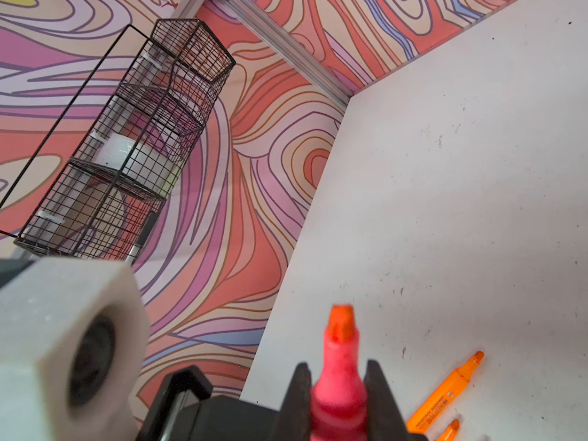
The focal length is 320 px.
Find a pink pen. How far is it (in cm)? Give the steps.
Location: (337, 394)
Endpoints: (312, 393), (366, 393)
Size in the image = 366 − 312 = 54 px
True size ≈ 1.3 cm
Depth = focal length × true size ÷ size in the image = 320 × 1.3 ÷ 54 = 7.7 cm
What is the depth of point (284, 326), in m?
0.536
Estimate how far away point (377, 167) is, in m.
0.539
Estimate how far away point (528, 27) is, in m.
0.410
